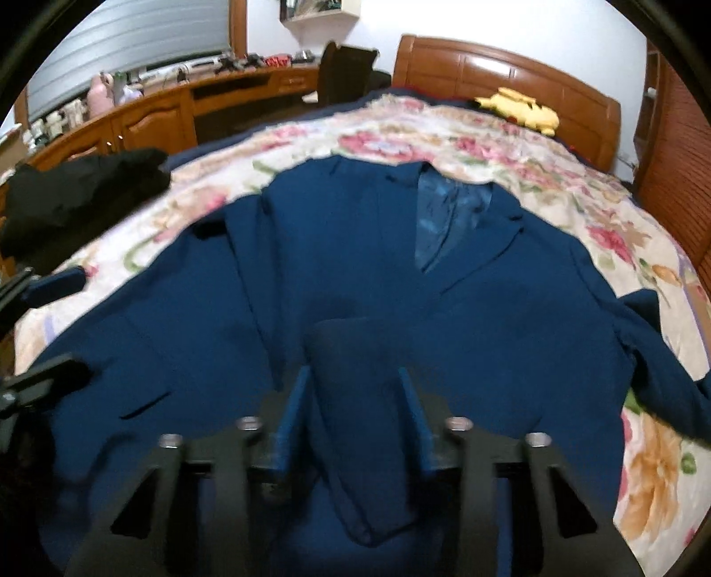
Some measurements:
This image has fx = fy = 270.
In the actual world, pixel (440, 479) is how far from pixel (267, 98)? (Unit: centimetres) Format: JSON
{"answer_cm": 169}
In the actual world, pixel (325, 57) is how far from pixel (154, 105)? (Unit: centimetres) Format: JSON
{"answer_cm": 75}
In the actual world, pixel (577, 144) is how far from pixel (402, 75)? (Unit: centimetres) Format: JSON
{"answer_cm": 107}
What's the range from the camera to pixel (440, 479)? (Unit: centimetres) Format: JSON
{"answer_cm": 6}
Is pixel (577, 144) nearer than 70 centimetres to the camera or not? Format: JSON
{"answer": false}
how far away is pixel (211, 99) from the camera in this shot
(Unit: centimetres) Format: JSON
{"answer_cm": 94}
